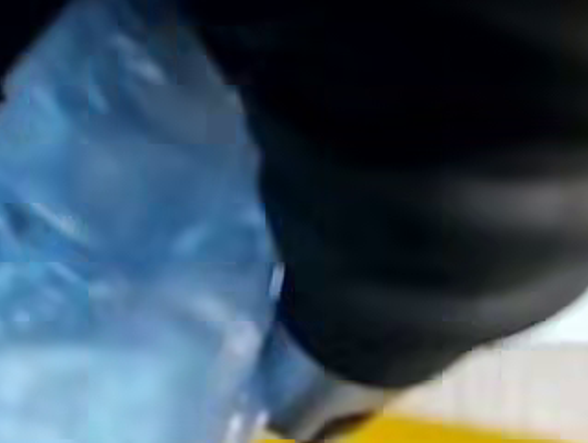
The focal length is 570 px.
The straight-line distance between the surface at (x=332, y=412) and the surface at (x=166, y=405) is 1.3 inches.
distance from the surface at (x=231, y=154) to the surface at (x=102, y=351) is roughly 1.5 inches
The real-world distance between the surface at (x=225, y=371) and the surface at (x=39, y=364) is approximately 1.3 inches.
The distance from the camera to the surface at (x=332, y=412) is 2.7 inches.
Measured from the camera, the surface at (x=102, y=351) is 3.5 inches away.
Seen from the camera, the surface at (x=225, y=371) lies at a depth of 3.5 inches.
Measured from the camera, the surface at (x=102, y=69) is 3.9 inches away.
